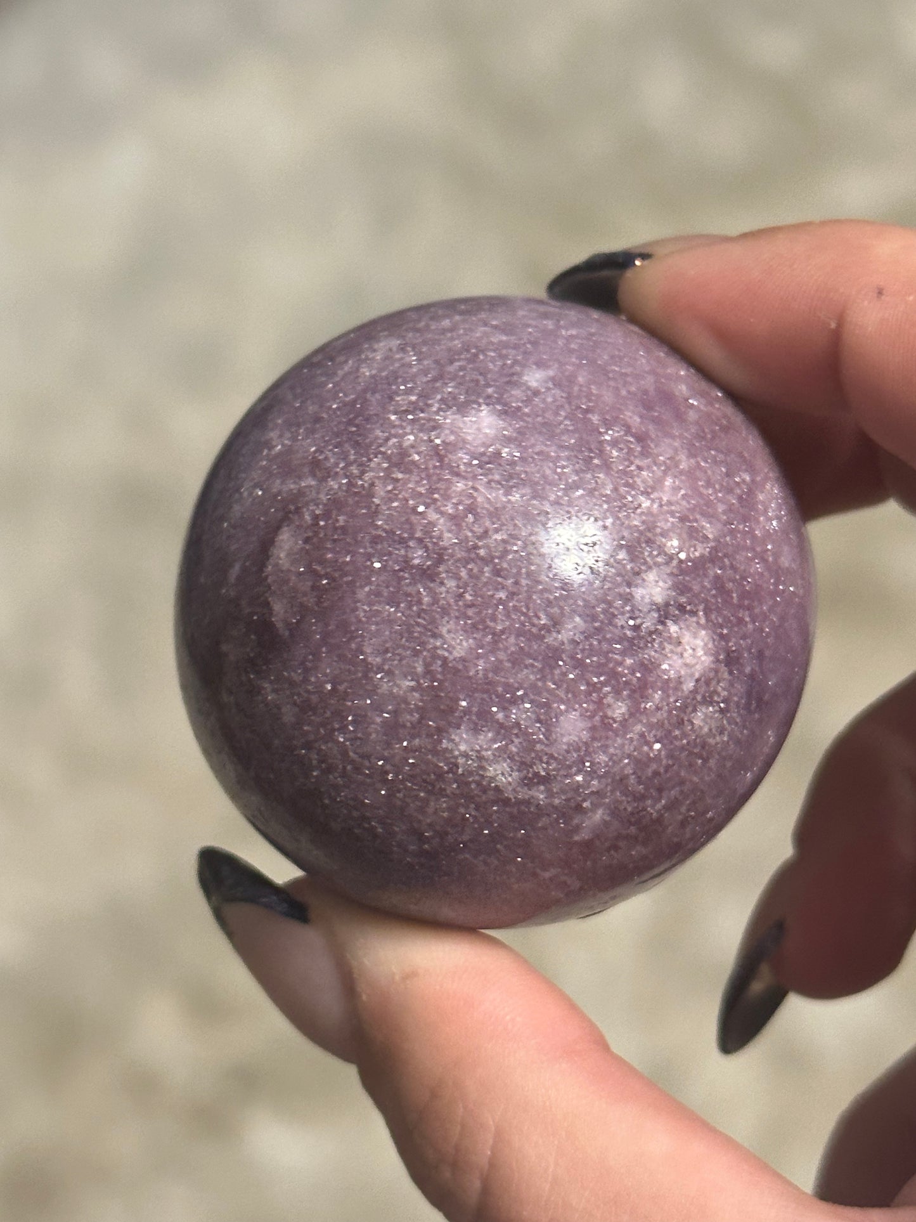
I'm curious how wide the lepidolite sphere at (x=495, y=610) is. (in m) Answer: about 0.050 m
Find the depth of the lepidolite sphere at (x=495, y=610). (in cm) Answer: about 15.7 cm
